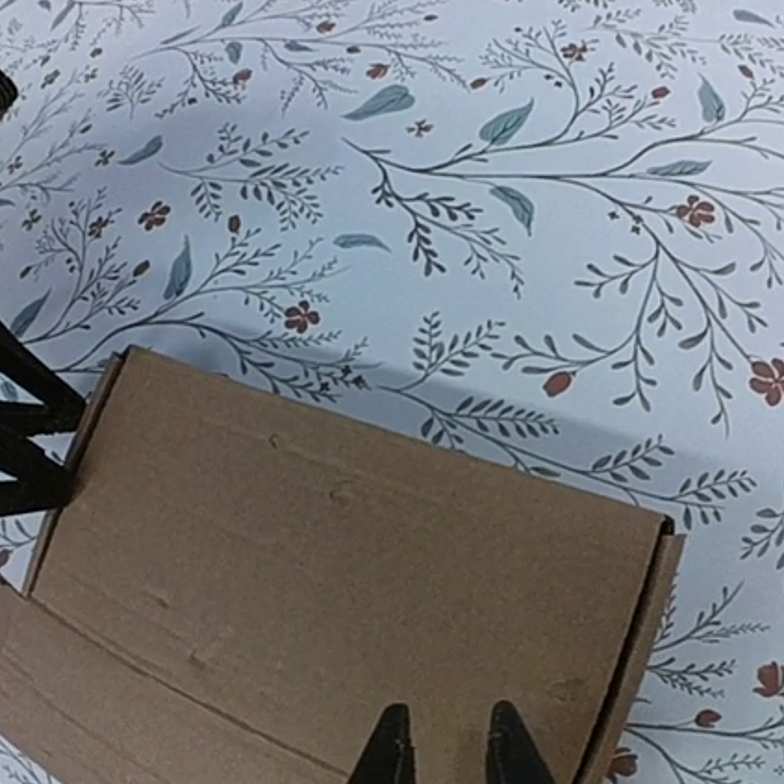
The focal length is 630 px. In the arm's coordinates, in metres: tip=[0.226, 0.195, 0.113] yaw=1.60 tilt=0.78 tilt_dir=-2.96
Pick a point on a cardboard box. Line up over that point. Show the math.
Cardboard box: pixel (265, 568)
Going straight down, the gripper lands at: (479, 690)
Offset right in the picture ≈ -0.057 m
Offset up in the picture ≈ 0.031 m
Picture right, in the arm's axes = (cos(yaw), sin(yaw)) = (cos(1.60), sin(1.60)) = (-0.029, 1.000)
Picture up, in the arm's axes = (-sin(yaw), cos(yaw)) = (-1.000, -0.029)
Move = offset right × picture right + offset up × picture up = -0.057 × (-0.029, 1.000) + 0.031 × (-1.000, -0.029) = (-0.029, -0.058) m
Target = tip + move = (0.226, 0.195) + (-0.029, -0.058) = (0.197, 0.137) m
Length of the move = √((-0.029)² + (-0.058)²) = 0.065 m
Already lined up (within 0.02 m)? 0.065 ≥ 0.02, so no
